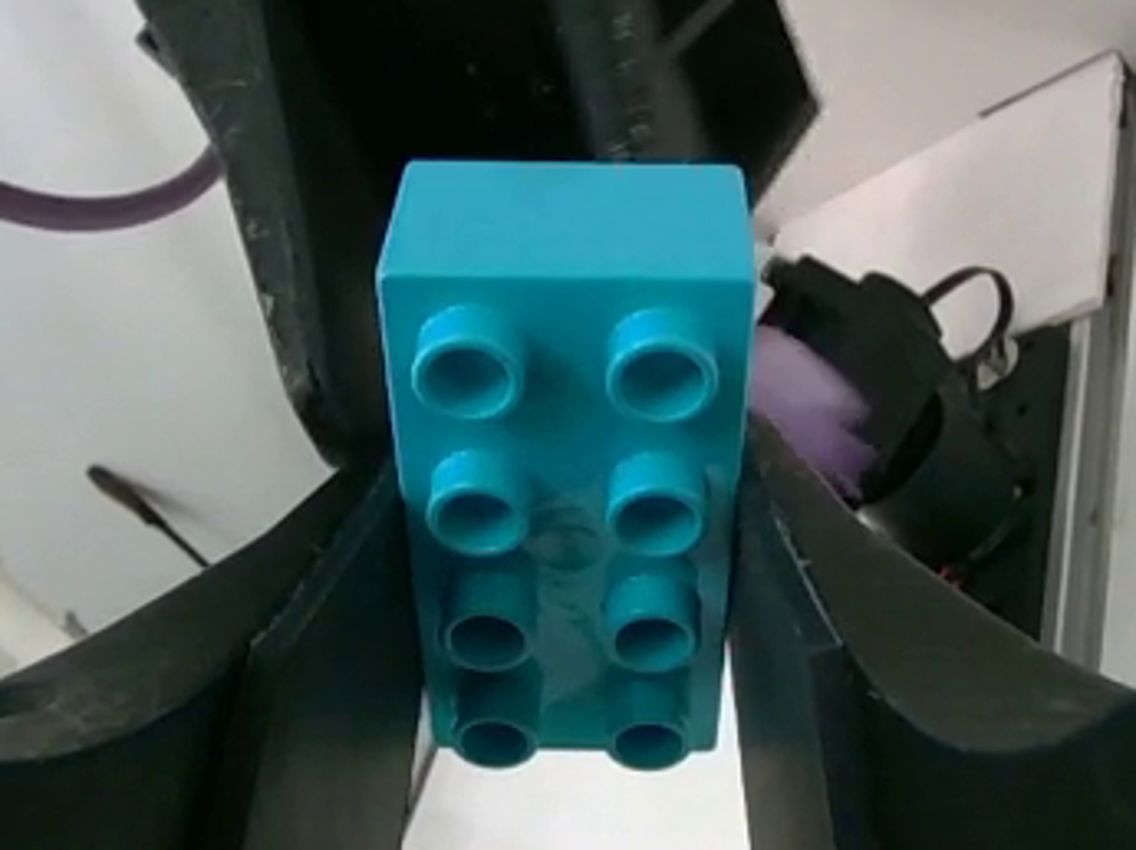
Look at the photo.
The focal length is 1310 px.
Before I do anything, I need to know how wide the teal eight-stud brick seen at [568, 301] is. (Unit: cm)
3.1
Depth estimate for the teal eight-stud brick seen at [568, 301], please. (Unit: cm)
11.2
